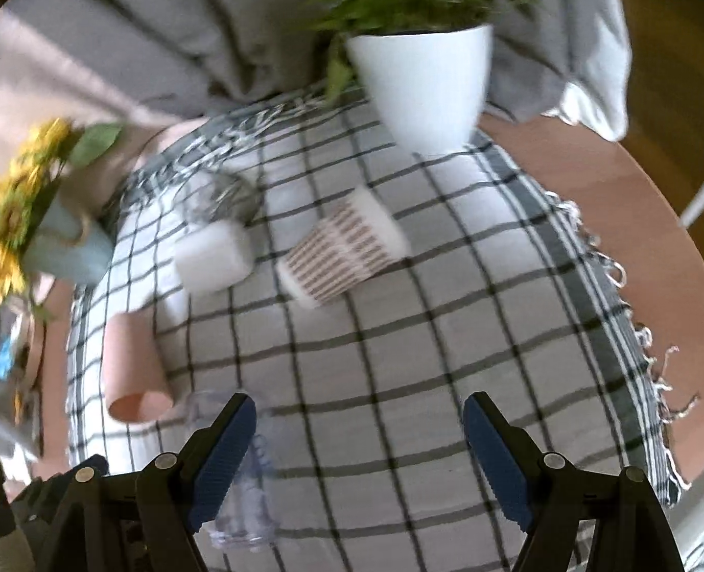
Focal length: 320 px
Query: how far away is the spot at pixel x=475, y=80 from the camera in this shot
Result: About 24.4cm.
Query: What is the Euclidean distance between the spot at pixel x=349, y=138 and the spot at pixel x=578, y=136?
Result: About 31.7cm.
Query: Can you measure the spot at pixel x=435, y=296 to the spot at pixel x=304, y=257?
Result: About 11.4cm.
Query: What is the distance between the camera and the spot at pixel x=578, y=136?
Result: About 30.9cm.
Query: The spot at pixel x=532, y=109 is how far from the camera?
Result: About 31.0cm.
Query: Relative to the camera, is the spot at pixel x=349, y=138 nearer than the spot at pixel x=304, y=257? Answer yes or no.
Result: No.
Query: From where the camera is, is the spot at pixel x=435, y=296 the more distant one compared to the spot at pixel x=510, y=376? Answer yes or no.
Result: Yes.
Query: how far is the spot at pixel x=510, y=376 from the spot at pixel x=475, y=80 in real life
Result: About 27.6cm.
